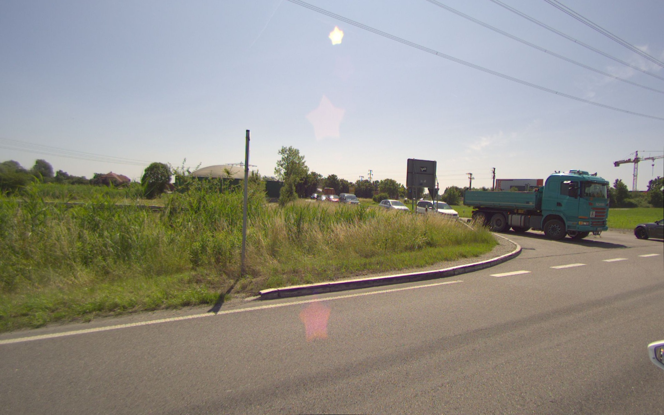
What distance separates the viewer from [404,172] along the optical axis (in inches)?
815

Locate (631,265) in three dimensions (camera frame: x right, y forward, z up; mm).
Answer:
(8461, 9697, -1522)

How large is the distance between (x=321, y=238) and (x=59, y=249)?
6178 mm

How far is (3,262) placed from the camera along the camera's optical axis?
5775mm

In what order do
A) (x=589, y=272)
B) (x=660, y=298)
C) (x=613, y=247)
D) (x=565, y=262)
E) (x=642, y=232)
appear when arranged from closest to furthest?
(x=660, y=298) → (x=589, y=272) → (x=565, y=262) → (x=613, y=247) → (x=642, y=232)

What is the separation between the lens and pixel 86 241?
723 cm

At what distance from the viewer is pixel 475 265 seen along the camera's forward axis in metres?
8.87

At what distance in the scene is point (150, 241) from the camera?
7.26 metres

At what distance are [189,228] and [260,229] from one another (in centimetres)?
184

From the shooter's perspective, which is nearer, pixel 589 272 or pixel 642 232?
pixel 589 272

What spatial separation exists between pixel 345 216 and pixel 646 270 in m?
8.61

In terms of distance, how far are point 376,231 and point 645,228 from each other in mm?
19723

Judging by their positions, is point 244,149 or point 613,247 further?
point 613,247

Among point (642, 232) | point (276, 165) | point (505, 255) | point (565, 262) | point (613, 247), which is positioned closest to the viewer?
point (565, 262)

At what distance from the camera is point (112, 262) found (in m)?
6.51

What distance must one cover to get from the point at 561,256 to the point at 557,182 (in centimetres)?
824

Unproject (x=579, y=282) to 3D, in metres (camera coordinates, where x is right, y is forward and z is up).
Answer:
(5.18, 7.20, -1.47)

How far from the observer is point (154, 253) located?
689cm

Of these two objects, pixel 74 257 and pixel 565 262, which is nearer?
pixel 74 257

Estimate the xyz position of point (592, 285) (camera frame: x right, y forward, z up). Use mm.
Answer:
(5281, 6967, -1473)

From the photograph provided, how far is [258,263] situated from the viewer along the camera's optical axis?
6.63 meters

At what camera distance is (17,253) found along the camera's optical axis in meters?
6.51

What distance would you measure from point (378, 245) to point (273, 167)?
62024 mm
